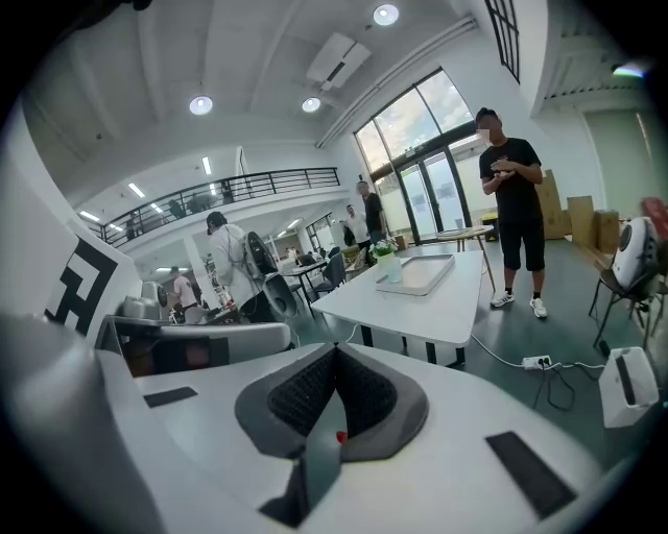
1. Compare the point at 392,270 with pixel 198,194: which one is closer to the camera?
The point at 392,270.
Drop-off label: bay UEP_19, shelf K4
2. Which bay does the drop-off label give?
The drop-off label gives bay UEP_19.
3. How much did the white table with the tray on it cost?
I can't tell the table's price from what I see.
4. i need the depth for pixel 419,183
383cm.
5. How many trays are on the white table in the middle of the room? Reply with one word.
One
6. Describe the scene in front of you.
I'm looking through a wide, fisheye view at a bright, high-ceilinged indoor space with a railed upper level and tall glass doors. A white table holding a tray and a plant stands in the middle, and several people are standing around the room. My dark gripper jaws are at the bottom of the view, and there are cardboard boxes and a chair over to the right.
